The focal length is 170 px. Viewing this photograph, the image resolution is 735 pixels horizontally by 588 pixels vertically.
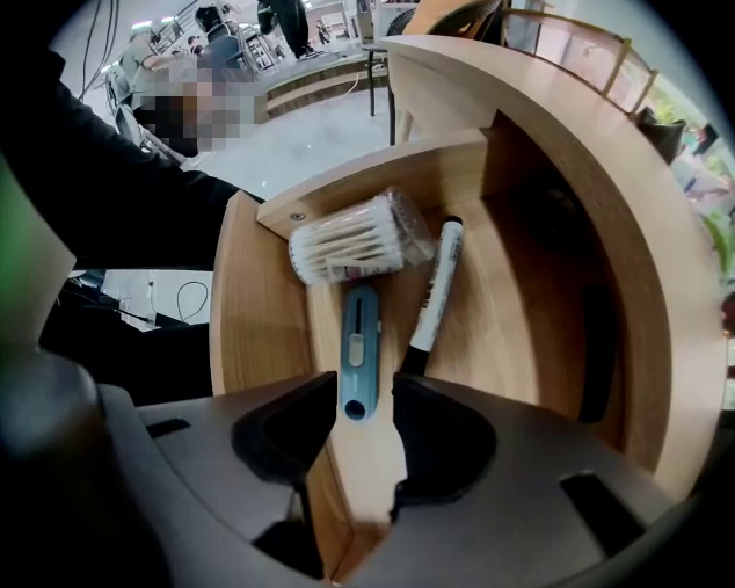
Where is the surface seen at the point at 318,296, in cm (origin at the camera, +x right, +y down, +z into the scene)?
(-4.4, 0.2, 15.2)

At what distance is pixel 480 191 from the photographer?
0.128m

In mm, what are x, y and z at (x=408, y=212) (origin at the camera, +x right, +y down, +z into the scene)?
(29, -56, 113)

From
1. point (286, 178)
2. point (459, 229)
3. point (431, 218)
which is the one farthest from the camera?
point (286, 178)

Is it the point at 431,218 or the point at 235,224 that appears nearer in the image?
the point at 235,224

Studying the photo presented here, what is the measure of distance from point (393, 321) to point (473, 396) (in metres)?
0.079

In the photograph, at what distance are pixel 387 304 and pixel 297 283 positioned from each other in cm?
8.1

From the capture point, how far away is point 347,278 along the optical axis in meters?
0.121

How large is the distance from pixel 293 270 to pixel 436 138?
0.150m

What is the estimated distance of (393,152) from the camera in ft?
0.309

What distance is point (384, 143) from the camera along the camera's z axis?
0.663 m

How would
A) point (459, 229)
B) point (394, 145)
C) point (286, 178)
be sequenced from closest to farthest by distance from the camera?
point (394, 145) → point (459, 229) → point (286, 178)

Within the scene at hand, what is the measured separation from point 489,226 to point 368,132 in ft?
3.161

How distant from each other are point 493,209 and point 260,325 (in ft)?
0.696

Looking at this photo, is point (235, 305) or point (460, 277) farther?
point (460, 277)

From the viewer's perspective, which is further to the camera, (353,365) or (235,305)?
(353,365)

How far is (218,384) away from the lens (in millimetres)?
71

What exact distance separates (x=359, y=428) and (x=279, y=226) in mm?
179

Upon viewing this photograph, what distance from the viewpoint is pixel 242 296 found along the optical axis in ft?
0.322

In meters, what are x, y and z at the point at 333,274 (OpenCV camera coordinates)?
(-0.023, -0.013, 0.117)

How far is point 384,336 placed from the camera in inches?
5.21

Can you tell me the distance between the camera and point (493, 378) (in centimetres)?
10.7

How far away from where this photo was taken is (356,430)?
12.4 centimetres
